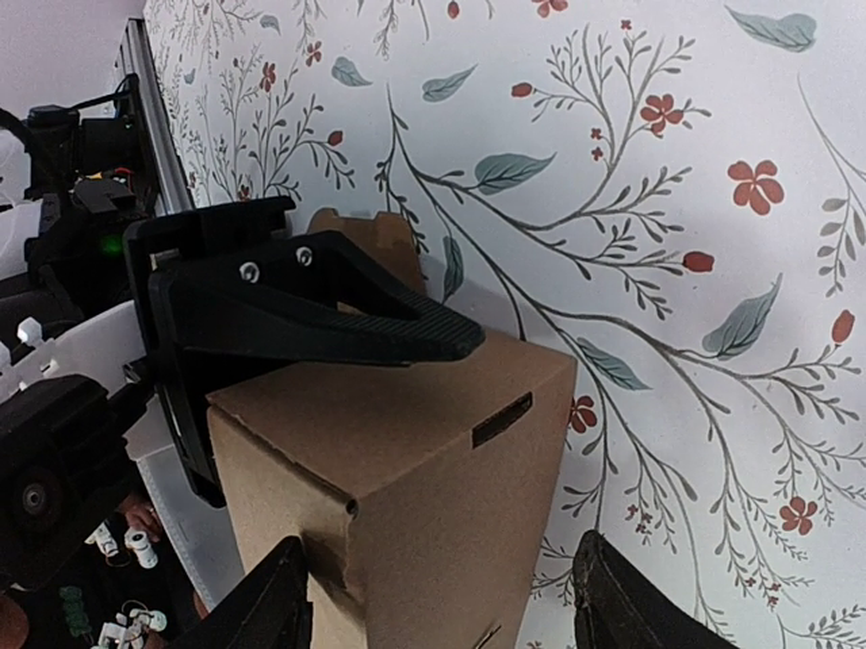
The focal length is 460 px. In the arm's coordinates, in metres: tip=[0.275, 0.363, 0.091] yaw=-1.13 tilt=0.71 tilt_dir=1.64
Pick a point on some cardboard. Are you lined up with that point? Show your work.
Cardboard: pixel (410, 476)
Where the gripper would land, going straight down: (582, 432)
Error right in the picture ≈ -0.005 m
Error up in the picture ≈ 0.021 m (measured in the arm's xy plane; from this camera angle, the point appears below the landing spot)
Picture right, in the arm's axes = (cos(yaw), sin(yaw)) = (cos(-1.13), sin(-1.13)) = (0.427, -0.904)
Picture up, in the arm's axes = (-sin(yaw), cos(yaw)) = (0.904, 0.427)
Move = error right × picture right + error up × picture up = -0.005 × (0.427, -0.904) + 0.021 × (0.904, 0.427) = (0.017, 0.013) m
New position = tip + move = (0.275, 0.363) + (0.017, 0.013) = (0.292, 0.376) m
Distance to move = √(0.017² + 0.013²) = 0.021 m
Lined up (within 0.02 m)? 0.021 ≥ 0.02, so no
